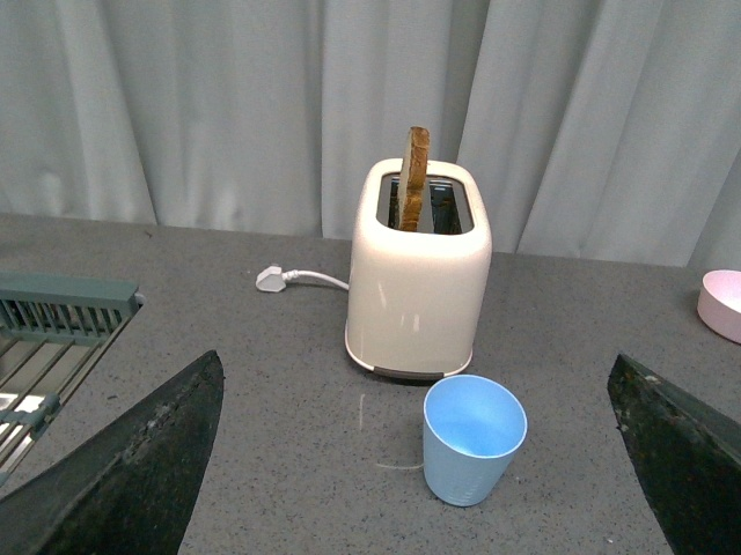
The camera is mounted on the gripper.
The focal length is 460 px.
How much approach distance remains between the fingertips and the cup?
Looks like 200 mm.
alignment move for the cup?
Slide 79 mm to the right and 226 mm down.
